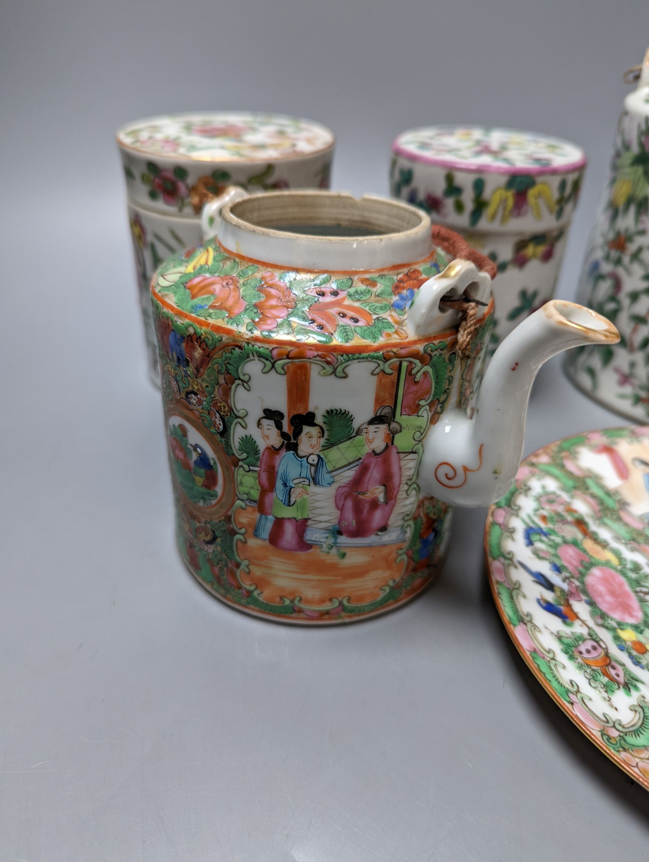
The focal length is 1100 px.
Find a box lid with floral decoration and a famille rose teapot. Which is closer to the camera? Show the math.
Box lid with floral decoration: at (226, 136), depth: about 48.5 cm
Famille rose teapot: at (337, 398), depth: about 31.9 cm
Depths: 31.9 < 48.5
Closer to the camera: famille rose teapot
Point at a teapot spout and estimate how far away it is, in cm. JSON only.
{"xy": [503, 408], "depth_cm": 32.5}
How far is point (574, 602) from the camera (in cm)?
36.4
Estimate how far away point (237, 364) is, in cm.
31.9
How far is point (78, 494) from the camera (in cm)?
44.2
